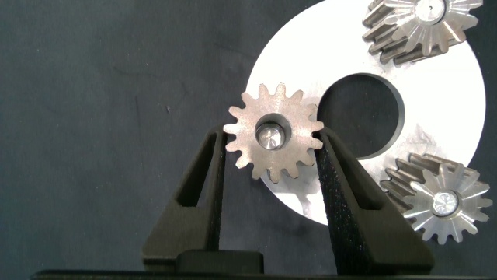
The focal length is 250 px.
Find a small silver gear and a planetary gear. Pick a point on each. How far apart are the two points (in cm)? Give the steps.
Small silver gear: pixel (273, 128), depth ≈ 12.3 cm
Planetary gear: pixel (418, 26), depth ≈ 12.2 cm
Offset in the image plane ≈ 8.7 cm
Depth offset = 12.3 − 12.2 = 0.1 cm
Straight-line distance = √(offset in the image plane² + depth offset²) = √(8.7² + 0.1²) = 8.7 cm
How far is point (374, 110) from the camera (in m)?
0.157
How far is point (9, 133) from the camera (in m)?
0.172
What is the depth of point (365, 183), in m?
0.087
